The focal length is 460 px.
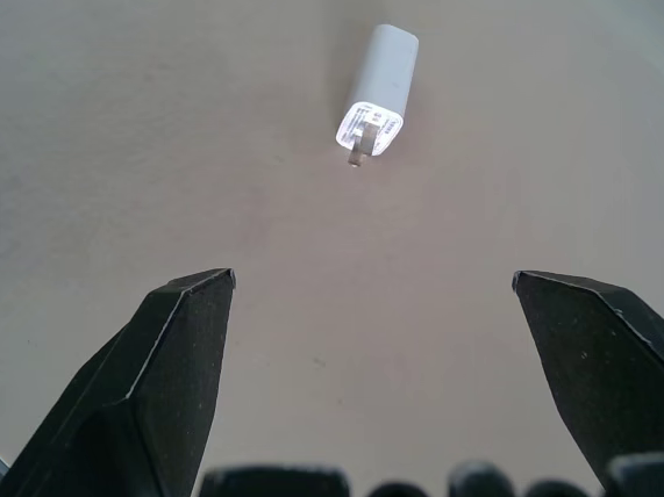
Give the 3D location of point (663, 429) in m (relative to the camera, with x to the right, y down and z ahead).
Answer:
(0.046, 0.025, 0.062)

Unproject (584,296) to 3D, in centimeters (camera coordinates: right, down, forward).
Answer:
(4.3, 0.8, 7.7)

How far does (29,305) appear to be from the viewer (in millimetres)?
169

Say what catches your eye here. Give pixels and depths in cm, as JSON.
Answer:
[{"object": "charger", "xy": [379, 86], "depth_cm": 19.7}]

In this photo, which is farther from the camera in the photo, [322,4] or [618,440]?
[322,4]

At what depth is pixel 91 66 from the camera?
0.201 m

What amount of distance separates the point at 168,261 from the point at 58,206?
4.7 cm

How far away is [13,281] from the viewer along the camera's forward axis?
0.558ft

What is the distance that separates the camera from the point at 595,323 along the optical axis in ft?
0.244

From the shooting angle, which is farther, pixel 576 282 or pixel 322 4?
pixel 322 4

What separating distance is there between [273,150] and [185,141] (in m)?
0.040

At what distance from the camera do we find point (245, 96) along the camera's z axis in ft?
0.719

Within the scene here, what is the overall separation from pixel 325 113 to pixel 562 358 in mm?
177

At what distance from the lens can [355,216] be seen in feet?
0.719

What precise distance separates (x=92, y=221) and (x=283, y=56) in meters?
0.122

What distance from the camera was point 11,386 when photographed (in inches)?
6.36

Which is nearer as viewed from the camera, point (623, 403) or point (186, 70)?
point (623, 403)

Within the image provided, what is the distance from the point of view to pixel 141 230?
0.188 meters
